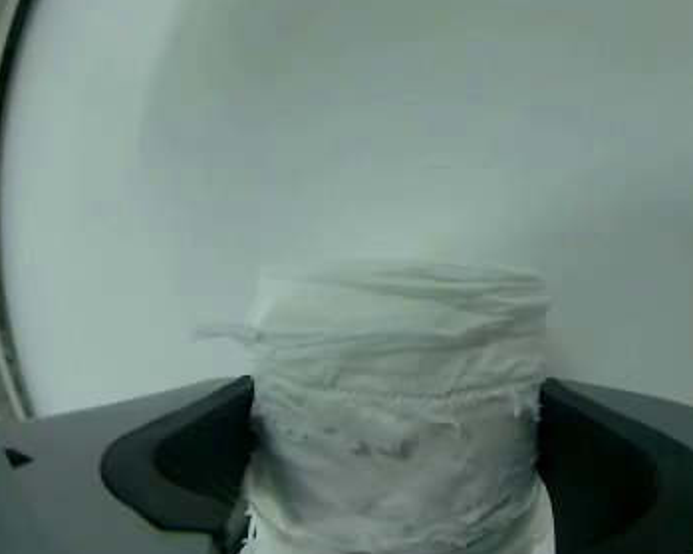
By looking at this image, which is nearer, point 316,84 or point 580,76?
point 580,76

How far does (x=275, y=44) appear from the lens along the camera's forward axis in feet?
0.526

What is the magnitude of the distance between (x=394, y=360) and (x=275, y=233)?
129mm

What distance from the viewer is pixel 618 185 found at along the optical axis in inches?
3.80

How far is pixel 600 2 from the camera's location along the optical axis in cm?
7.5

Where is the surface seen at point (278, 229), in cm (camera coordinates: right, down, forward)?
(-4.2, -2.9, 18.7)

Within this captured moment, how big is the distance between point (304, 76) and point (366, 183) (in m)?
0.078

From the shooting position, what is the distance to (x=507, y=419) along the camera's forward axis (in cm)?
8.1

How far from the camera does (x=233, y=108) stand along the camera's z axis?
185 millimetres

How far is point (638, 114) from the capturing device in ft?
0.273

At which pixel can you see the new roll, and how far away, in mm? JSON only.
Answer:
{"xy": [396, 388], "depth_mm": 85}

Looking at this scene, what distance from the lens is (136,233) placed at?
27.1 cm

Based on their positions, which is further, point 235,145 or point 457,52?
point 235,145

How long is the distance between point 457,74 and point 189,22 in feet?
0.770

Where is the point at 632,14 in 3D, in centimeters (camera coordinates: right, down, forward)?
(13.0, -12.1, 6.9)

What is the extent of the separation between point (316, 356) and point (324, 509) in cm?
5.2

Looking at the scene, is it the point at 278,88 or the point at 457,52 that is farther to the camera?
the point at 278,88

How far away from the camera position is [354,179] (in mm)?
156
